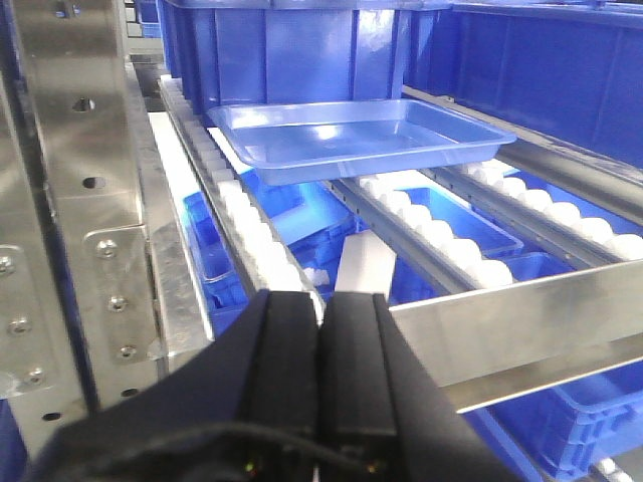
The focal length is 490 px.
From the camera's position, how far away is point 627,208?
1.798 ft

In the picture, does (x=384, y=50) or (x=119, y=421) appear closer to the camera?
(x=119, y=421)

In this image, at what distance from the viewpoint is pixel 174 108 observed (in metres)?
0.733

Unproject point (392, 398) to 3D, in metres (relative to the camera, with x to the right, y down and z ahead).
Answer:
(0.013, 0.028, 0.078)

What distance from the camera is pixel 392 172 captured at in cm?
54.0

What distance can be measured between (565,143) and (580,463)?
52.2 cm

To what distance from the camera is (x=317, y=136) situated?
2.203 ft

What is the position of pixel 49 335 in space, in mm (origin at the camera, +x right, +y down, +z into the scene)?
(-179, 80, 346)

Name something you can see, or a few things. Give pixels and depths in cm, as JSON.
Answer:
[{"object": "blue tray", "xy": [360, 139], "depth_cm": 66.2}]

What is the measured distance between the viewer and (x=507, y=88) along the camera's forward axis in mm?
781

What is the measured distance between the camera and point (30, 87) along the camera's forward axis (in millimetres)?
262

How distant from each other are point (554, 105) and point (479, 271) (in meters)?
0.424

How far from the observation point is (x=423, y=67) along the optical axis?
0.897 meters

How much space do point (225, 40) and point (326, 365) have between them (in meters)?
0.662

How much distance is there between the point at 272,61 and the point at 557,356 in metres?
0.531

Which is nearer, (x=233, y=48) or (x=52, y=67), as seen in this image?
(x=52, y=67)

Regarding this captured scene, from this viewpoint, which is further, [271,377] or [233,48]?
[233,48]

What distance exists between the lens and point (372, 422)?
72mm
